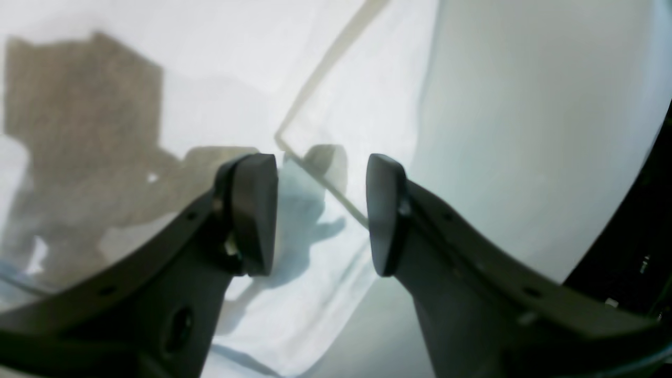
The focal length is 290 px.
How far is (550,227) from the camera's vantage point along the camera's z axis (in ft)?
0.968

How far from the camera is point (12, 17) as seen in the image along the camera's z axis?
9.1 cm

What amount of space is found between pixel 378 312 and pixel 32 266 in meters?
0.197

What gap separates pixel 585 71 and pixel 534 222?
0.136 m

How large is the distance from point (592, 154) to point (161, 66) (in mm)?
370

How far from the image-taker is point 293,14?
0.120 meters

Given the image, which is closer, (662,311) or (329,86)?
(329,86)

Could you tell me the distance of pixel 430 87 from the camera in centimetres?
16.2

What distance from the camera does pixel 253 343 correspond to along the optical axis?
173 millimetres

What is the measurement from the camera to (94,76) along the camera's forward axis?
10.3 centimetres

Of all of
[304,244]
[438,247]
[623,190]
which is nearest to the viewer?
[438,247]

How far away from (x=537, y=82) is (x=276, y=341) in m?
0.251

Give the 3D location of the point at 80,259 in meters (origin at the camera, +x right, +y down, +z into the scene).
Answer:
(-0.106, 0.029, 0.118)

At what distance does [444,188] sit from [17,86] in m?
0.215

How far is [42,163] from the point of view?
0.105 metres

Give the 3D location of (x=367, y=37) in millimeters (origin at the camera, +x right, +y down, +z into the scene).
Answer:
(15, -72, 136)

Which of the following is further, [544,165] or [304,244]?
[544,165]

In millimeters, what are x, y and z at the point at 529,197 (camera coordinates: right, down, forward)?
(175, 7, 257)

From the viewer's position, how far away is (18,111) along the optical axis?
9.8 centimetres

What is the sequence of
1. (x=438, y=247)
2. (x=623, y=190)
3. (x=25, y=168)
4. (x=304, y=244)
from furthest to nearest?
(x=623, y=190) > (x=304, y=244) > (x=25, y=168) > (x=438, y=247)

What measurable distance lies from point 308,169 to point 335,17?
0.232ft

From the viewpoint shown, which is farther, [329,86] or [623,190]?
[623,190]

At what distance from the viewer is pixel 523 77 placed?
0.195 metres
